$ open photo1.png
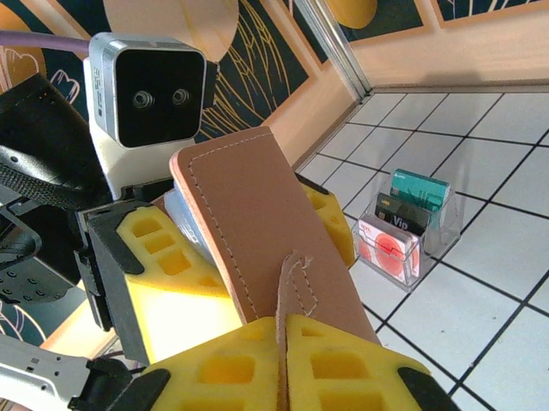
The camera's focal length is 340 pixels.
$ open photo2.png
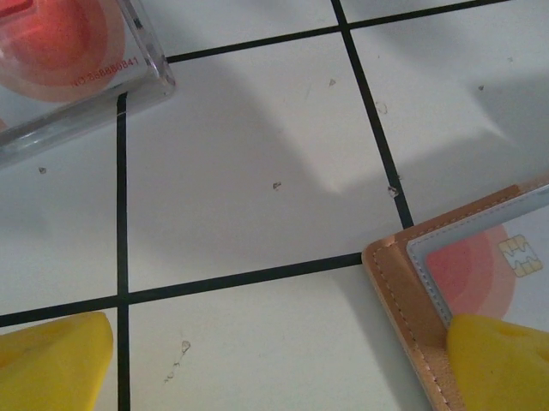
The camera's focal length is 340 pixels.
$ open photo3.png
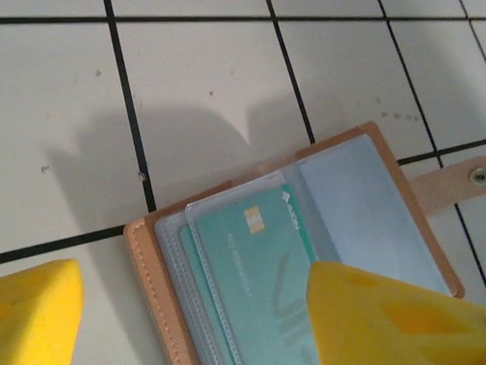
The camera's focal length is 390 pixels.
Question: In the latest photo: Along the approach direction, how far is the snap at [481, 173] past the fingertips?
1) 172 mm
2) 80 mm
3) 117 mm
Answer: 3) 117 mm

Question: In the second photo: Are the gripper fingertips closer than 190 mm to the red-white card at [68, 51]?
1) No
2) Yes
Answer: 2) Yes

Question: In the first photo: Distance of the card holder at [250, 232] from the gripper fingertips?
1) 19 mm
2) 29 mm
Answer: 2) 29 mm

